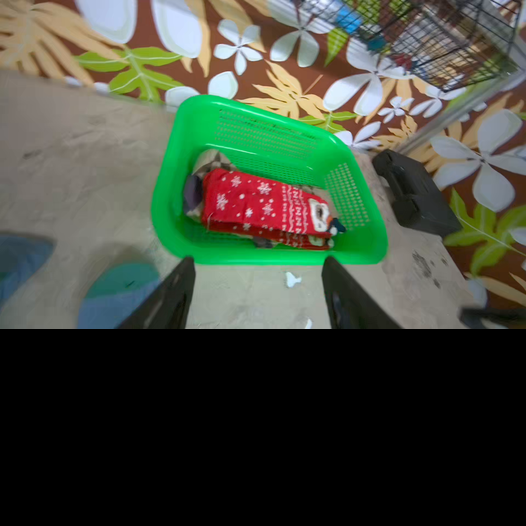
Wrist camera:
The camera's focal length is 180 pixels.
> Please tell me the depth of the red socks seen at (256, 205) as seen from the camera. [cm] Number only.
29.6
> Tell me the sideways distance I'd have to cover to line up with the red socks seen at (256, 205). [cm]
0.8 left
